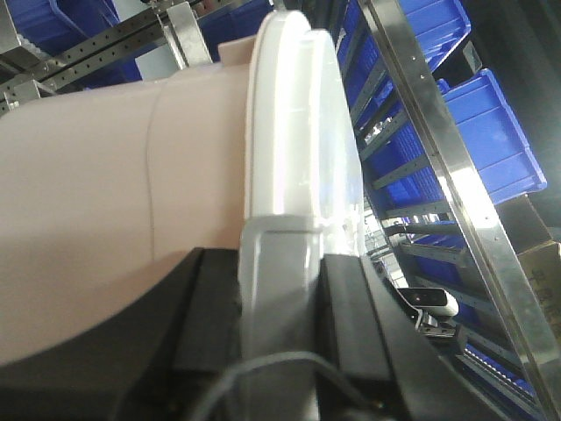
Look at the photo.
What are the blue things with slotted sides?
Plastic bins
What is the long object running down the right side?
It is a metal rail or beam, seemingly part of a rack frame.
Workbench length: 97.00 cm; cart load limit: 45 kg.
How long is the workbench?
The workbench is 97.00 cm long.
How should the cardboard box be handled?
Support it from below or grip it evenly on opposite sides, without squeezing hard enough to crush it.
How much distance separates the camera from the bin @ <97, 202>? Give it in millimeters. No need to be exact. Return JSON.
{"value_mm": 116}
